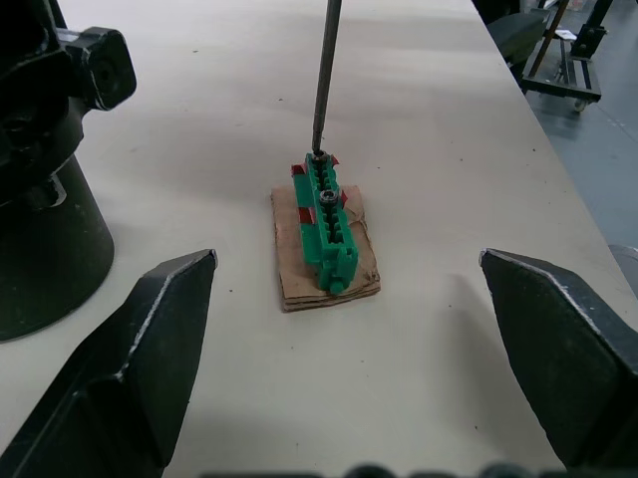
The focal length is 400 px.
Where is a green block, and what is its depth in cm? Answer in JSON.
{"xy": [331, 253], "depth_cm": 9.8}
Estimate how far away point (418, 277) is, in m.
0.113
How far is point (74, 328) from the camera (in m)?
0.099
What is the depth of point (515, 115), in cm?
18.8
